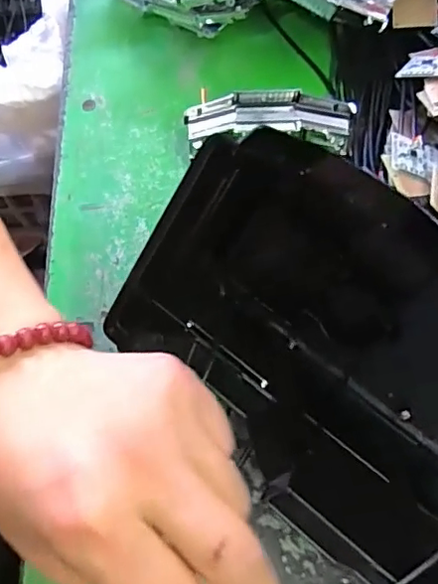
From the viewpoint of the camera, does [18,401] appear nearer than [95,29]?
Yes

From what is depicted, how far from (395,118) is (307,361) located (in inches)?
5.82

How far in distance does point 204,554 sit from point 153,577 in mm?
15

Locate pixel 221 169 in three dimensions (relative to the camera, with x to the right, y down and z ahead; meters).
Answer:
(0.001, -0.054, 0.240)

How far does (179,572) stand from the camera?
0.172 meters

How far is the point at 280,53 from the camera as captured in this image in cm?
38.5

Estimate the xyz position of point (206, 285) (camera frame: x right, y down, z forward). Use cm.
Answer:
(-0.8, -0.5, 30.5)

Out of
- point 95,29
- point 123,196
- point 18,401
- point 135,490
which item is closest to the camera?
point 135,490

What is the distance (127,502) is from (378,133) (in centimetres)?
25.4

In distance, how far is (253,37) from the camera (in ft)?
1.268

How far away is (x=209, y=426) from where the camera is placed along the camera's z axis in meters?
0.204

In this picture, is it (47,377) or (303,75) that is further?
(303,75)

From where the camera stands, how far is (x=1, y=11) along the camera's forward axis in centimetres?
61.3

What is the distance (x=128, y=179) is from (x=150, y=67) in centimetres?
9.2

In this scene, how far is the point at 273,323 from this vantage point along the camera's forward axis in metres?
0.313

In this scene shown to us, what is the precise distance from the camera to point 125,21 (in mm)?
384

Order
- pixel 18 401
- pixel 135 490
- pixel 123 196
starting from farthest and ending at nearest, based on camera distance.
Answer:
pixel 123 196
pixel 18 401
pixel 135 490

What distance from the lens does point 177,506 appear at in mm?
174

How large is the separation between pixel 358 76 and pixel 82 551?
0.311m

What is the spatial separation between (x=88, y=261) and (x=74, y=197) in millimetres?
44

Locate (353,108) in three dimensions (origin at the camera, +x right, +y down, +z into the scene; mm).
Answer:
(79, -111, 335)

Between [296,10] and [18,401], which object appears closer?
[18,401]

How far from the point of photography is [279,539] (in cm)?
29.1
